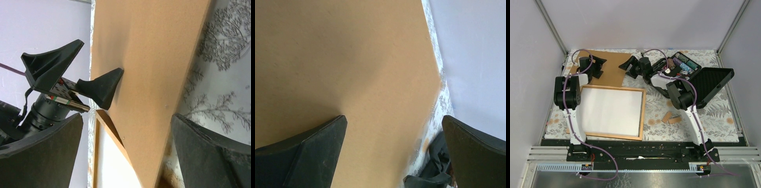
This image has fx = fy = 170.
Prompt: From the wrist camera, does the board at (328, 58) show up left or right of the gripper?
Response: left

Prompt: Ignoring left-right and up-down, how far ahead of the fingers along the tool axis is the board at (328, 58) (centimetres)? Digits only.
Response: 2.4

